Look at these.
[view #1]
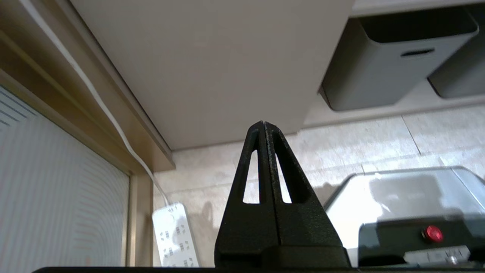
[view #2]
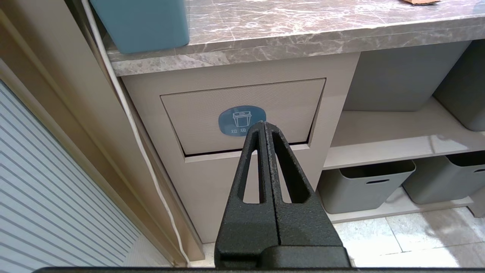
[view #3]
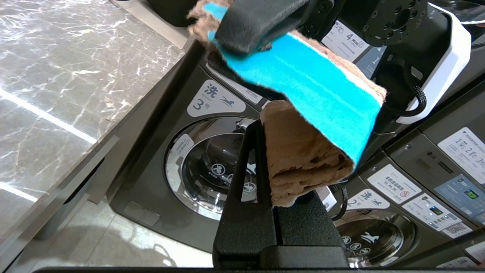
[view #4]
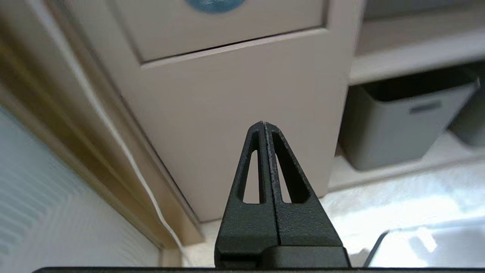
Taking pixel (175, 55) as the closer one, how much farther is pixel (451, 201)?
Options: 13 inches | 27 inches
13 inches
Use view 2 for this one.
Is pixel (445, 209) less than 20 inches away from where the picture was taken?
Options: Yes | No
No
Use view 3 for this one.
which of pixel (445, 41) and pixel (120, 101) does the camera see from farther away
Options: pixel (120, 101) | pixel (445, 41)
pixel (120, 101)
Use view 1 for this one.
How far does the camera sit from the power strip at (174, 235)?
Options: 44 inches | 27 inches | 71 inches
27 inches
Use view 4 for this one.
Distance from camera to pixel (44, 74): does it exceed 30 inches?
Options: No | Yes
No
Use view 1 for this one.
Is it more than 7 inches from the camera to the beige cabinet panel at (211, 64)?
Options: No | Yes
Yes
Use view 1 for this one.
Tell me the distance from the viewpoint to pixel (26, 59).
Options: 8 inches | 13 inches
13 inches
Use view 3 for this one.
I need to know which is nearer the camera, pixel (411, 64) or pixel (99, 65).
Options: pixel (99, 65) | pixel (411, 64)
pixel (411, 64)
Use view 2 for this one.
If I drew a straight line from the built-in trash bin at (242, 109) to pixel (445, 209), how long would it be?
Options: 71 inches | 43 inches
43 inches
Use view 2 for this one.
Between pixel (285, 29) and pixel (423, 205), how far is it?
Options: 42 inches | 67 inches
42 inches
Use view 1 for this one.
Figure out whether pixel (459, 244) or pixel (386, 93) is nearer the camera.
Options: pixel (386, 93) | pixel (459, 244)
pixel (459, 244)
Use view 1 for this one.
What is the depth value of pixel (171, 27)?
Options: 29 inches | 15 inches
15 inches
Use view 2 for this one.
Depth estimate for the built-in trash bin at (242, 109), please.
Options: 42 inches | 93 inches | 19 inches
19 inches
